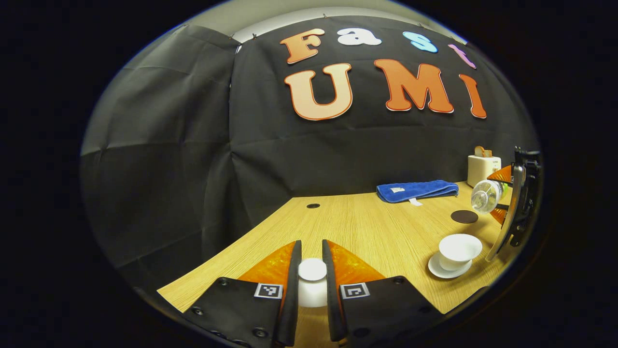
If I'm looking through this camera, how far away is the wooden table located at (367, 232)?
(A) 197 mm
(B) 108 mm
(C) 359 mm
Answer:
(C)
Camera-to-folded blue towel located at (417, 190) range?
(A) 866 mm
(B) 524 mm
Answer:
(B)
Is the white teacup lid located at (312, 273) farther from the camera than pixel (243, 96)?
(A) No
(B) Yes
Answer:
(A)
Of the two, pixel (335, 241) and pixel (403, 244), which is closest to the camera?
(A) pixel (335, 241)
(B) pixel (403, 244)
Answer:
(B)
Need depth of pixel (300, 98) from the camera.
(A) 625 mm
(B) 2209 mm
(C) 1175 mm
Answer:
(A)
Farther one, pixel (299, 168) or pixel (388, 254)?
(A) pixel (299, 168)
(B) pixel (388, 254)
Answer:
(A)
